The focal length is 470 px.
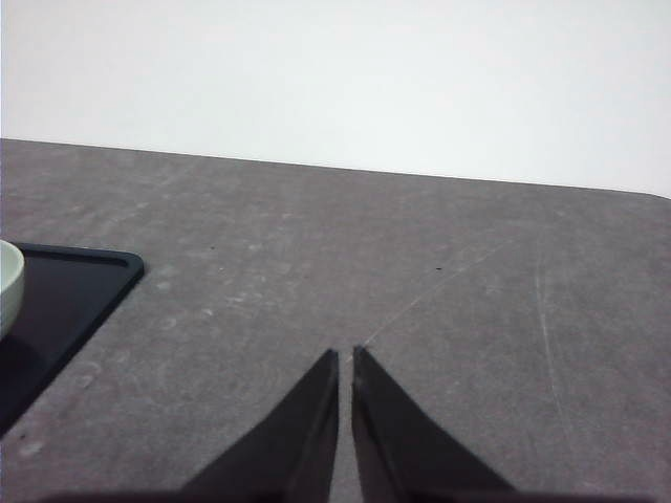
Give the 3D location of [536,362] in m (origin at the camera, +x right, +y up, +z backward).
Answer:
(0.142, -0.083, -0.353)

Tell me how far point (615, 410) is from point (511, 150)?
18.31 inches

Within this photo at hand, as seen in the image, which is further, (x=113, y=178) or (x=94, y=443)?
(x=113, y=178)

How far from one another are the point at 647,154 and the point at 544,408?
0.543 m

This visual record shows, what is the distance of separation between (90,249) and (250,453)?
424 mm

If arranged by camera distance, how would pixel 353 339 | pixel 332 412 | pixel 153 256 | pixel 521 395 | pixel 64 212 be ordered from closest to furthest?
pixel 332 412, pixel 521 395, pixel 353 339, pixel 153 256, pixel 64 212

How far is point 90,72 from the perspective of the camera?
2.257 feet

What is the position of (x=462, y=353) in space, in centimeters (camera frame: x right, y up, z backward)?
(8.8, -7.7, -35.5)

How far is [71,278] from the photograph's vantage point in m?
0.404

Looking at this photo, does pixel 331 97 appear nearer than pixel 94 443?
No

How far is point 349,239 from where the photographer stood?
0.512 meters

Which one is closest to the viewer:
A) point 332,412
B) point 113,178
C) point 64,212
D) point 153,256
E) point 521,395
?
point 332,412

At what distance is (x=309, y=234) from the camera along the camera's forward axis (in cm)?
51.9

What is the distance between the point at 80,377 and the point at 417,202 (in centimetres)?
43.8

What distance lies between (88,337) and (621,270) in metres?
0.494

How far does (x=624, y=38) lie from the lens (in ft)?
2.032

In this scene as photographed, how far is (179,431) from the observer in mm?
275

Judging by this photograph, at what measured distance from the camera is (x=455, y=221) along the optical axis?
57.7 centimetres

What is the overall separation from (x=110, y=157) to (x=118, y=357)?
470 mm

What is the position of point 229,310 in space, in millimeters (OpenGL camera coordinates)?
(-93, -49, -383)

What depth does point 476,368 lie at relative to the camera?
1.119 feet

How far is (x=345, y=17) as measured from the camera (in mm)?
631

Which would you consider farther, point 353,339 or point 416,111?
point 416,111
